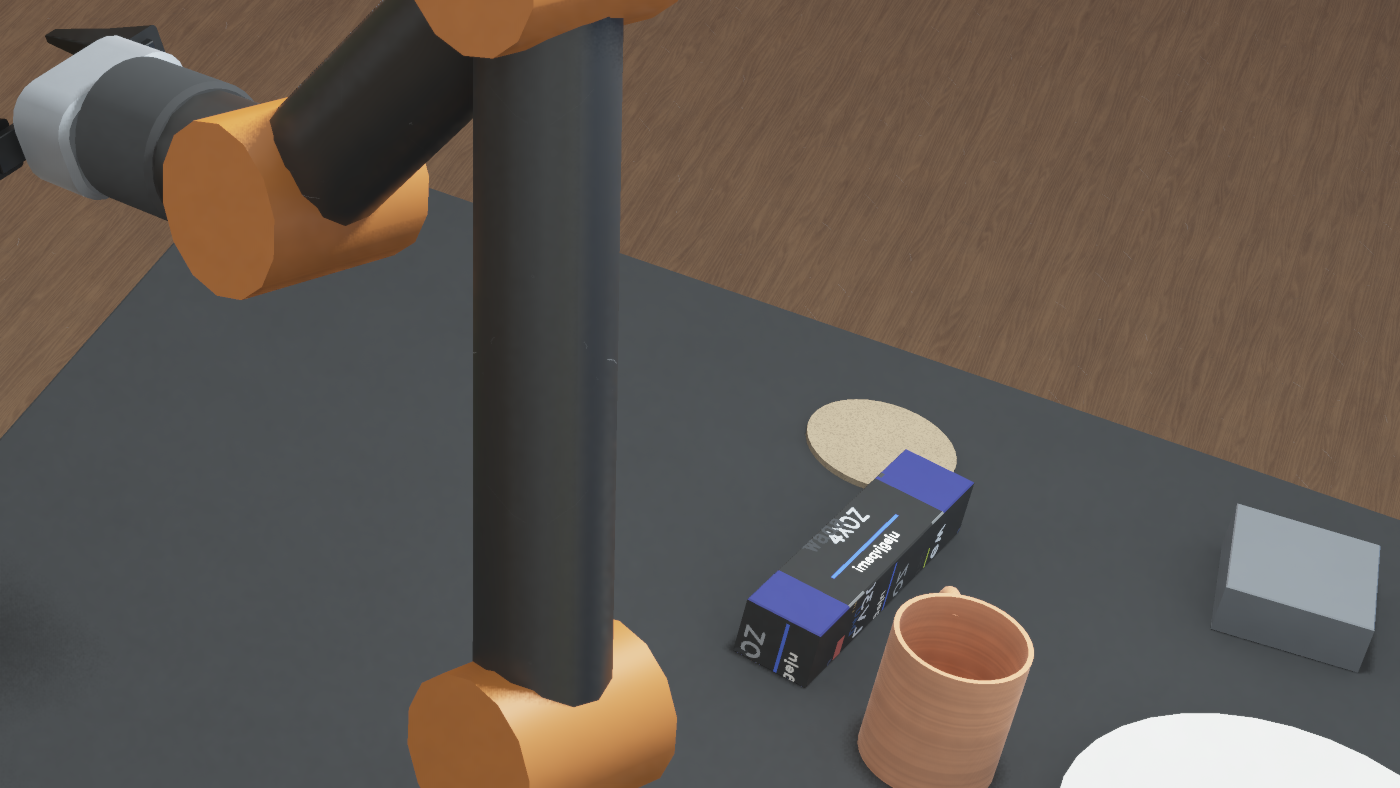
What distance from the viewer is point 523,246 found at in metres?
1.60

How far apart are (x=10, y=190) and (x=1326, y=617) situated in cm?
212.5

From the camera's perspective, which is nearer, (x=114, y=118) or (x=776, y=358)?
(x=114, y=118)

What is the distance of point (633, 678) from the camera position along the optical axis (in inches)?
67.45

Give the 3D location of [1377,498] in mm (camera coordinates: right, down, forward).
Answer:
(743, 115, 3976)

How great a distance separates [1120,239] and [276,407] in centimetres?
234.3

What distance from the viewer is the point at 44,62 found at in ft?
13.56

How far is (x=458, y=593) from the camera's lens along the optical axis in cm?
201.0

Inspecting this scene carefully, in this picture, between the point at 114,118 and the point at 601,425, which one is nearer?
the point at 601,425

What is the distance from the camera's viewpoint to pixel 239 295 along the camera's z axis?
1.72 metres

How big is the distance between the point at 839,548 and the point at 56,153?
1.678ft

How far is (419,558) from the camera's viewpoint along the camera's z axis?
6.656 ft

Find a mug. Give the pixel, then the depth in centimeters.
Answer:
(945,693), 191.0 centimeters

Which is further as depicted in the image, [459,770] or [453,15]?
[459,770]

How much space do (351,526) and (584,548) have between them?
16.00 inches

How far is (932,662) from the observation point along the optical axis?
1990 millimetres

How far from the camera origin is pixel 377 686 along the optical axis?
1.93m

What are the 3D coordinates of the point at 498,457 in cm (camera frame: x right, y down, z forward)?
(-9.1, 2.9, 164.3)
